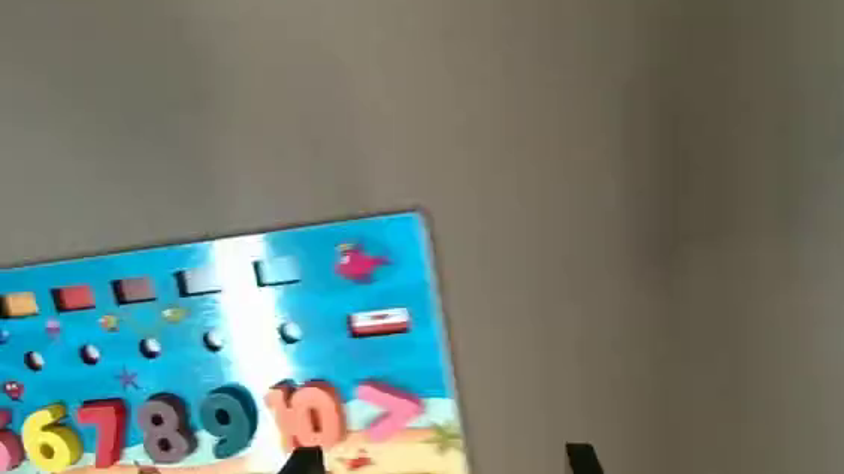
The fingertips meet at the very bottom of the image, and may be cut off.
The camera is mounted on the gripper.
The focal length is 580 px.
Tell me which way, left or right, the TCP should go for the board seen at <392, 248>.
My answer: left.

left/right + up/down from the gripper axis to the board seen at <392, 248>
It's 0.035 m to the left and 0.044 m up in the gripper's frame.

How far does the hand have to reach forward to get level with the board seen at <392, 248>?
Close to 0.136 m.

